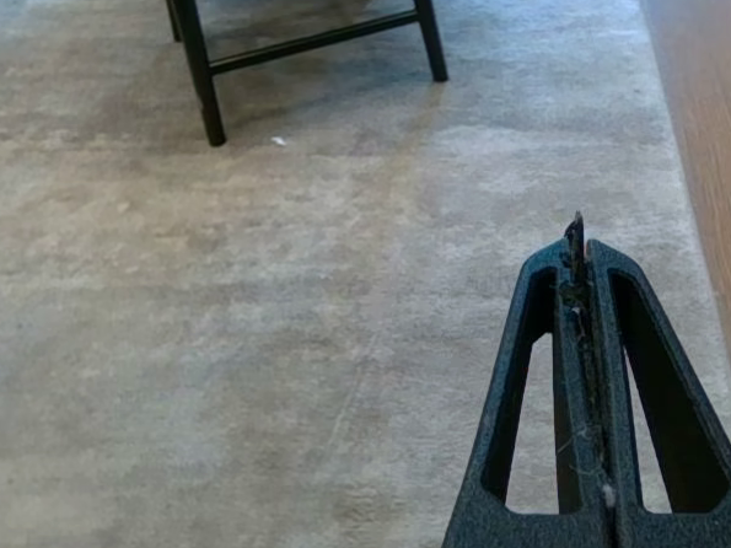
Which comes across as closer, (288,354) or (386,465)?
(386,465)

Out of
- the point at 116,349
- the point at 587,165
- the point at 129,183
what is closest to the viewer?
the point at 116,349

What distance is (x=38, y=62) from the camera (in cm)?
163.2

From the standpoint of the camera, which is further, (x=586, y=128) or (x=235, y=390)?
(x=586, y=128)

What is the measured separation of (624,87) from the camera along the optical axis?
1.31 m

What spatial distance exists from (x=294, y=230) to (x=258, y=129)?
266mm

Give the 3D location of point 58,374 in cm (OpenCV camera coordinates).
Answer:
(-37.9, 12.7, 107.2)

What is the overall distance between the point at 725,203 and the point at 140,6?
1251 millimetres

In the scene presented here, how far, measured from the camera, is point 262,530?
87.0cm

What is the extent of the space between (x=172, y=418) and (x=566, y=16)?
41.02 inches

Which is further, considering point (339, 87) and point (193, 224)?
point (339, 87)

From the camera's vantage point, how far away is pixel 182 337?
3.542 feet

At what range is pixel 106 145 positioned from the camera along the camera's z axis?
1408 millimetres

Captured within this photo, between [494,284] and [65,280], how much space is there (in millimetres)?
603

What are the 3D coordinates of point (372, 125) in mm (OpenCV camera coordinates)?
(17, -245, 1341)

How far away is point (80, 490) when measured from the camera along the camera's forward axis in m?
0.94

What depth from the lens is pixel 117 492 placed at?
936mm

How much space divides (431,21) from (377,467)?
30.67 inches

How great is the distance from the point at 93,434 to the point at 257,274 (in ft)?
0.96

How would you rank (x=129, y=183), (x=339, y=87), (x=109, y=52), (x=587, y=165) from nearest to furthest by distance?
1. (x=587, y=165)
2. (x=129, y=183)
3. (x=339, y=87)
4. (x=109, y=52)

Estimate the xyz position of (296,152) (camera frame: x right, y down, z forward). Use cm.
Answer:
(-10.4, -19.4, 131.8)

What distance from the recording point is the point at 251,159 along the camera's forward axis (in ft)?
4.35

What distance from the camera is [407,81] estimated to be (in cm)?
141.4
